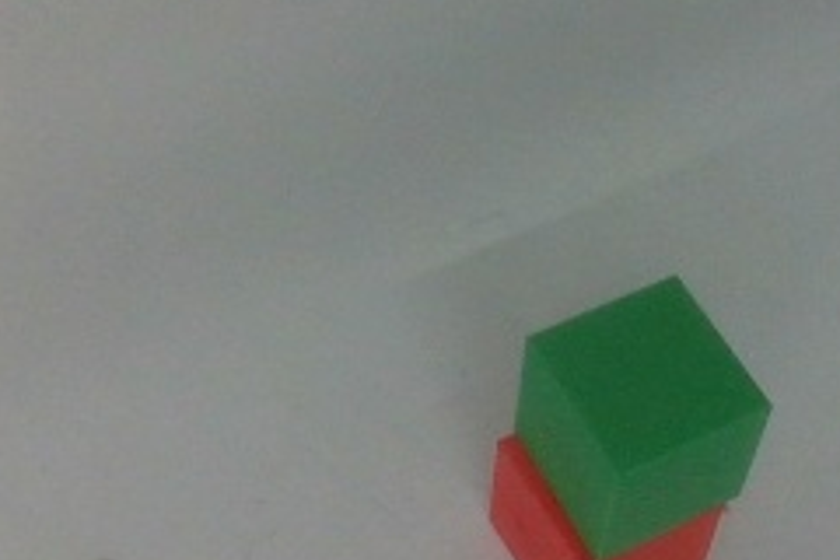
Question: Reading the photo left to right like a line of English text, do you come to the green cube located at (645,407) after or before the photo's centre?
Answer: after

Question: Which side of the green cube located at (645,407) would you tap to send it away from the middle of the picture, left or right?
Answer: left

